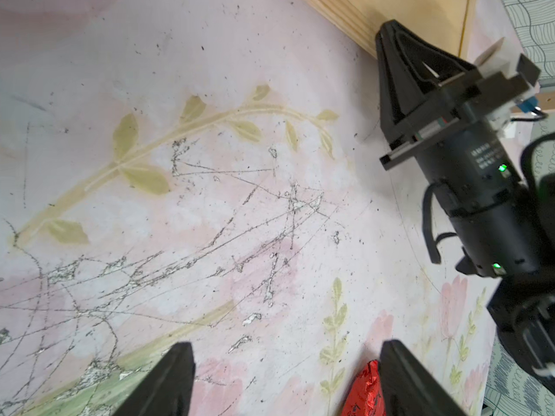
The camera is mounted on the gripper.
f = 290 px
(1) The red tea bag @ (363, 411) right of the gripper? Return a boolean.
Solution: true
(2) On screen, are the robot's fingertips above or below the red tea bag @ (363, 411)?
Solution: The robot's fingertips appear above the red tea bag @ (363, 411) in the picture.
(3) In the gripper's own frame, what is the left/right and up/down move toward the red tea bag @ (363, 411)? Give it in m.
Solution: Move the gripper 0.079 m right and 0.237 m down.
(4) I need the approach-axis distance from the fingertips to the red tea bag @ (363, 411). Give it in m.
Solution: Still 0.111 m.
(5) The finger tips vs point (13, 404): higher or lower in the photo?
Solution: In the photo, the finger tips appear higher than point (13, 404).
